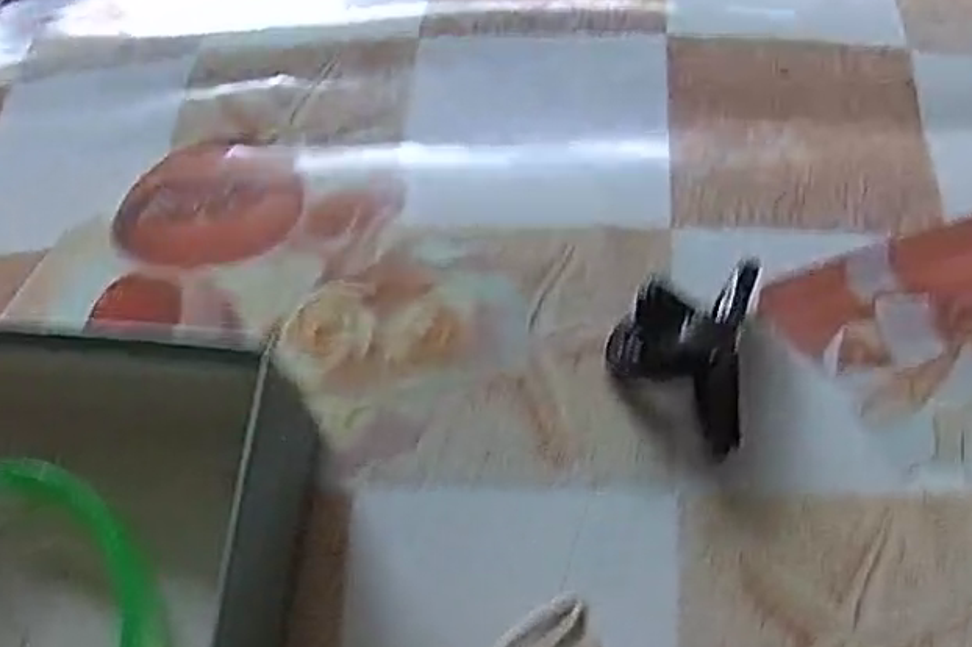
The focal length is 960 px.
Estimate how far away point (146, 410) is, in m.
0.183
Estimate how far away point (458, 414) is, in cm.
19.9
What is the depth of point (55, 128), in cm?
23.2
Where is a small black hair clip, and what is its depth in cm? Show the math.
Position in the image: (668, 339)
Edge pixels: (606, 345), (736, 360)
Span in pixels = √((736 − 606)² + (360 − 345)²) = 131 px
Physical span ≈ 2.7 cm
Distance from the camera = focal length × physical span ÷ span in pixels = 960 × 2.7 ÷ 131 = 19.8 cm
